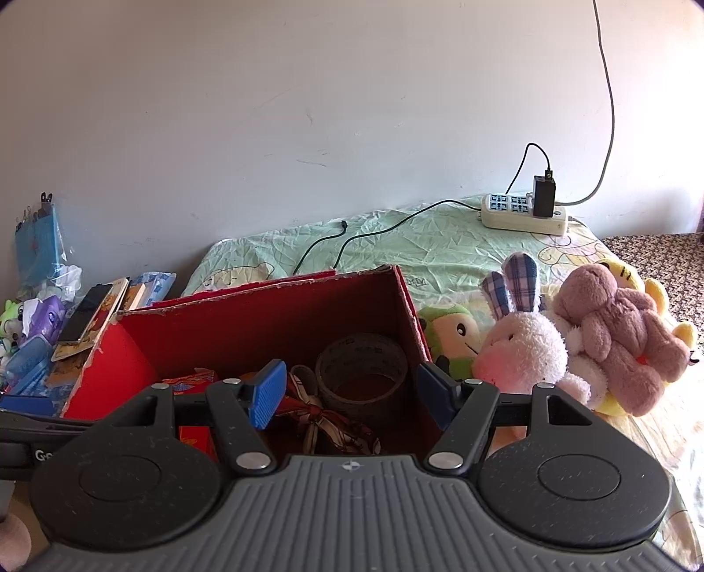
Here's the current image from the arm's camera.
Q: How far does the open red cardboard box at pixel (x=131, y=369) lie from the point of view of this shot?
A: 28.4cm
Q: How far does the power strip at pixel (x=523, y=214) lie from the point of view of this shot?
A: 52.1cm
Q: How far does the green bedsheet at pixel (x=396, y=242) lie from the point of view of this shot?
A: 56.2cm
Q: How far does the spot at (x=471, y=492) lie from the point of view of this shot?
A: 4.7cm
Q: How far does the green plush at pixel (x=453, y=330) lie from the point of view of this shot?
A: 28.3cm
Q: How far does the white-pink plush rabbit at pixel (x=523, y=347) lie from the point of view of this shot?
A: 20.7cm
